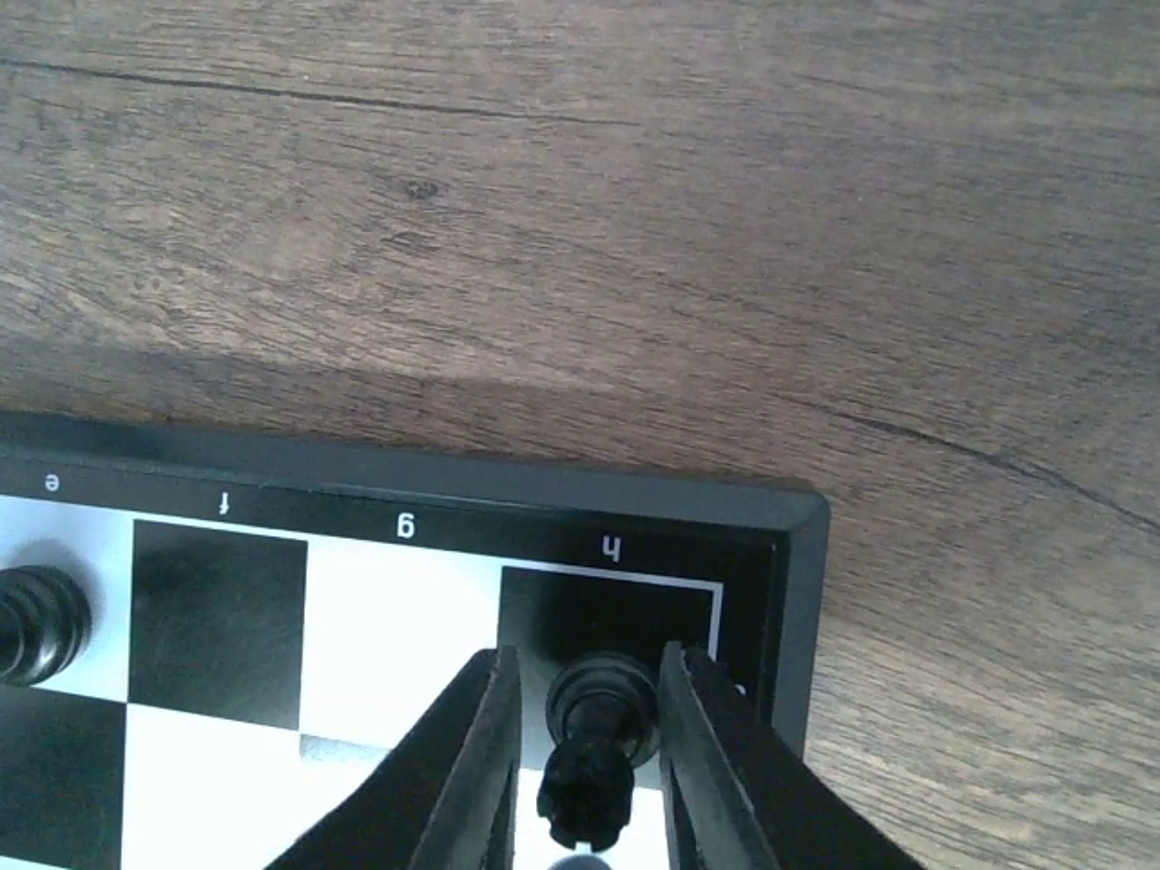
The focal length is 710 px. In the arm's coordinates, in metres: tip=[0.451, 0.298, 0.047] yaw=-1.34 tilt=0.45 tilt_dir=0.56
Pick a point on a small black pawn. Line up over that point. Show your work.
Small black pawn: pixel (46, 617)
Where the gripper would land: (588, 690)
Gap right in the picture ≈ -0.088 m
Gap up in the picture ≈ 0.004 m
Picture right, in the arm's axes = (cos(yaw), sin(yaw)) = (cos(-1.34), sin(-1.34)) = (0.229, -0.973)
Picture up, in the arm's axes = (-sin(yaw), cos(yaw)) = (0.973, 0.229)
Move = gap right × picture right + gap up × picture up = -0.088 × (0.229, -0.973) + 0.004 × (0.973, 0.229) = (-0.016, 0.087) m
Target = tip + move = (0.451, 0.298) + (-0.016, 0.087) = (0.435, 0.385) m
Distance to move = √((-0.016)² + 0.087²) = 0.088 m
Lined up already (within 0.02 m)? 0.088 ≥ 0.02, so no
